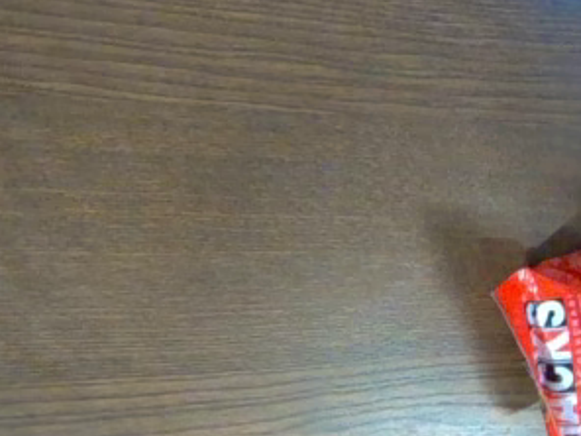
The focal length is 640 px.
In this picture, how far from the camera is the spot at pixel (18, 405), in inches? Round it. ~12 in
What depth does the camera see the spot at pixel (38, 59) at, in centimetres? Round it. ~30 cm
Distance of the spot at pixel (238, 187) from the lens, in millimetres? ~322 mm
